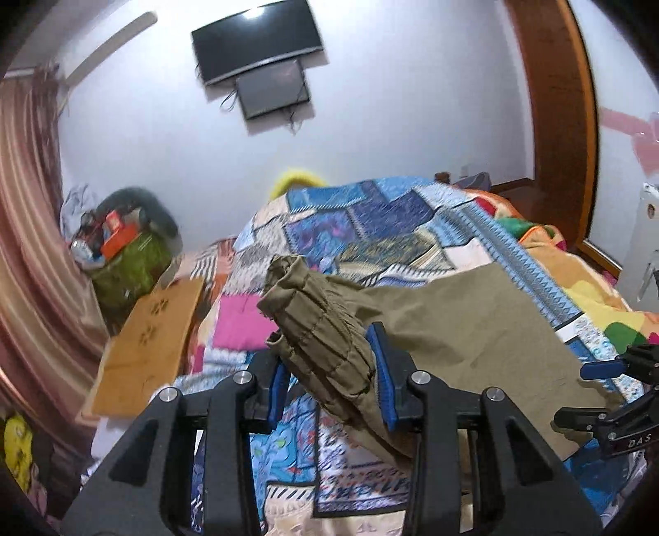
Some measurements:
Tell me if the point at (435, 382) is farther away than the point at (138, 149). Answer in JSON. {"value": false}
